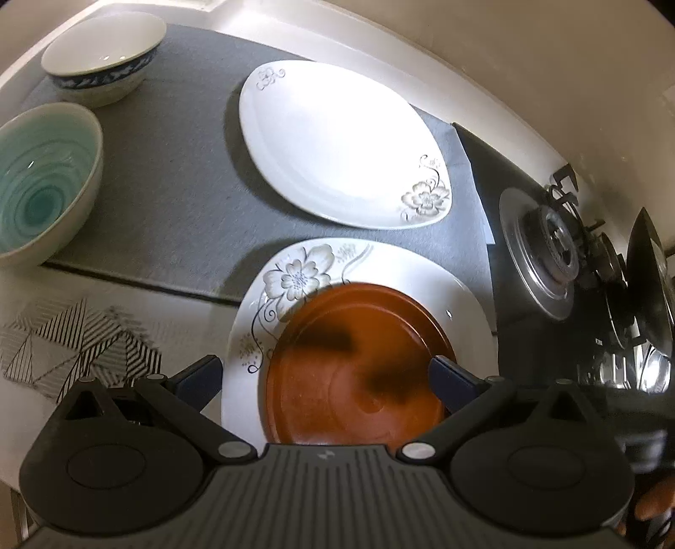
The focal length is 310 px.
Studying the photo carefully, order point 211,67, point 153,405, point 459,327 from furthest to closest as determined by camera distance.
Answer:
point 211,67, point 459,327, point 153,405

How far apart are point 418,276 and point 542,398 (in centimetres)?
14.0

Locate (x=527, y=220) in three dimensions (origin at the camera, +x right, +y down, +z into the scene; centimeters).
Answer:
(27.0, -8.3, 36.3)

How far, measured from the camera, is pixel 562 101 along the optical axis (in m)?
0.38

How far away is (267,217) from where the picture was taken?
216mm

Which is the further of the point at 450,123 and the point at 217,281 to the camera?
the point at 450,123

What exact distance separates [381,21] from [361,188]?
1.041ft

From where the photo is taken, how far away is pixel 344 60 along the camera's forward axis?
350 millimetres

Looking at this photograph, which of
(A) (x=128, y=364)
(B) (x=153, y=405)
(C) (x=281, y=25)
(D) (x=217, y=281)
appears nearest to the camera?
(B) (x=153, y=405)

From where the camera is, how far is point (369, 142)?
28.5 centimetres

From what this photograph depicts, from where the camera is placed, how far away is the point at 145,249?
17.2 centimetres

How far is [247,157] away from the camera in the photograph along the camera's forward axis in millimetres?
227

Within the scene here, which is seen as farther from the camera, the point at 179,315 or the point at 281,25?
the point at 281,25

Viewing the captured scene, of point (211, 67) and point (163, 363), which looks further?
point (211, 67)

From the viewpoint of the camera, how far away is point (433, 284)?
211 millimetres

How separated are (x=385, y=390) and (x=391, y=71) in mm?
442

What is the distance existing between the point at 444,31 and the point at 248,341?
0.49m

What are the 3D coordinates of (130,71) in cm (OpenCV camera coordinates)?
(-15.7, -16.3, 16.3)

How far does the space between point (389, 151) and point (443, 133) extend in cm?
12.2

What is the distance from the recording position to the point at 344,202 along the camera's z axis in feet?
0.80

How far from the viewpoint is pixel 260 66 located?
23.9cm

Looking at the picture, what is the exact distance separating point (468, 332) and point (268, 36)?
16.36 inches

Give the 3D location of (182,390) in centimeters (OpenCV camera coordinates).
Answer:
(-5.3, 3.9, 9.6)
